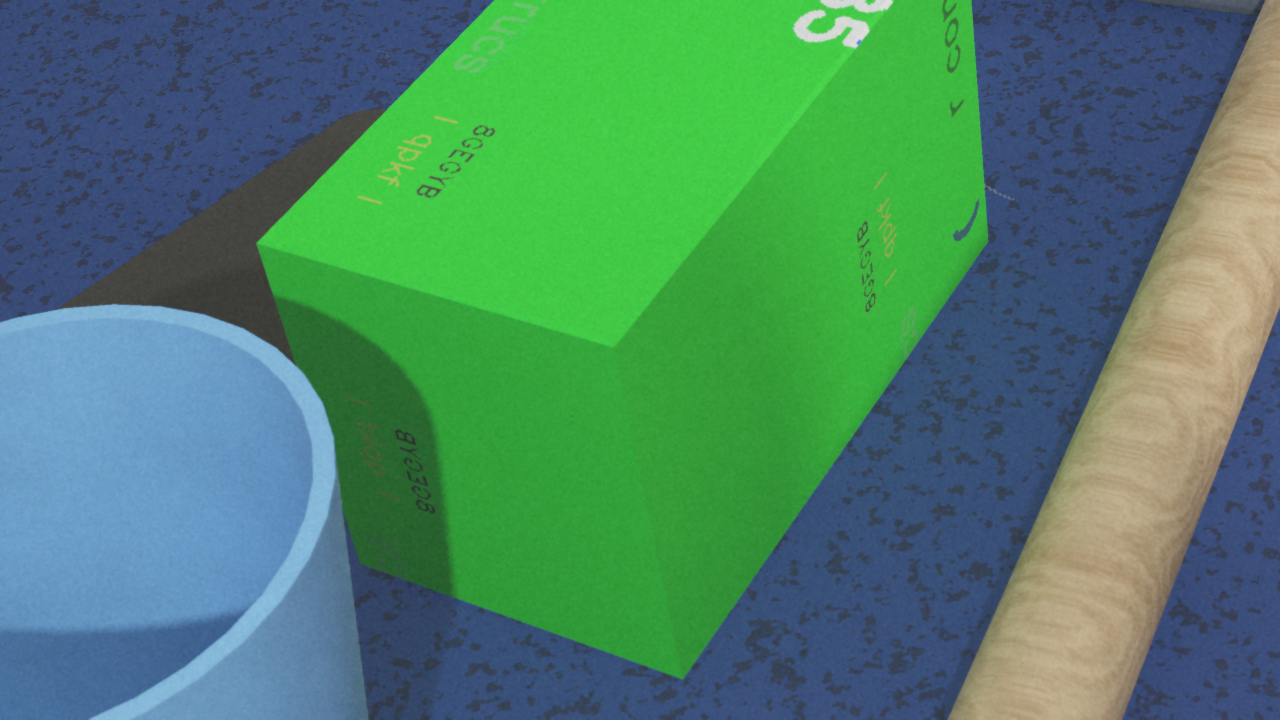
- Which one is more in the foreground, the point at x=807, y=386 or the point at x=10, y=447?
= point at x=10, y=447
- Can you tell how far the point at x=1038, y=486 is from the camera? Give it in centimeters. Digits only.
= 44.7
- Find the distance between the box at x=629, y=294 and the camera. Give it in centimeters. Digits only.
= 38.1
- Is the point at x=908, y=354 more distant from the camera than 73 cm? Write 1 for yes and 0 for no.
= 0
- Kindly provide the distance between the box at x=629, y=294 and the point at x=1210, y=517. Give it in centimeters. Digits only.
= 12.0
- Between the point at x=1083, y=327 and the point at x=807, y=386, how far is it? Give it in centimeters. Digits only.
= 6.7
- Depth of the point at x=1083, y=327 from the viewer? Give it in centimeters. Digits only.
= 47.5
